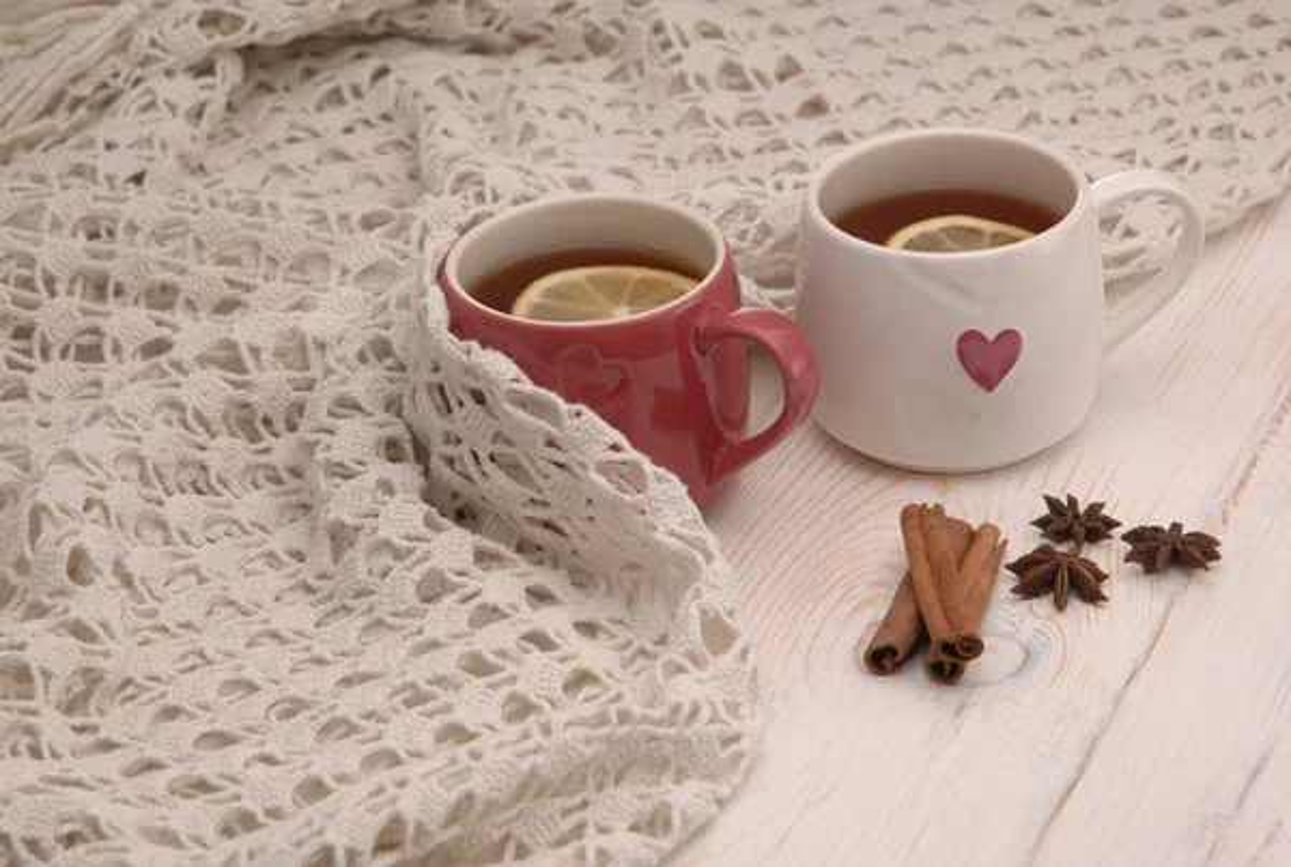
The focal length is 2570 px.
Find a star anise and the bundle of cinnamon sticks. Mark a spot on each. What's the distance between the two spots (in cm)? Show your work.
Star anise: at (1057, 575), depth: about 77.1 cm
Bundle of cinnamon sticks: at (939, 594), depth: about 76.3 cm
Difference in the image plane: about 3.7 cm
Depth difference = 77.1 - 76.3 = 0.8 cm
Distance = sqrt(difference in the image plane^2 + depth difference^2) = sqrt(3.7^2 + 0.8^2) = 3.8 cm
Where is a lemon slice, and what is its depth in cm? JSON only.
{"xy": [599, 293], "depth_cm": 80.4}
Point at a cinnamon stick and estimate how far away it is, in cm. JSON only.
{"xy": [906, 616], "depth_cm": 76.2}
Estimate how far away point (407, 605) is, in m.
0.758
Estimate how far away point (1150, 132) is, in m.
0.954
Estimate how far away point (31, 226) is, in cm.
91.4
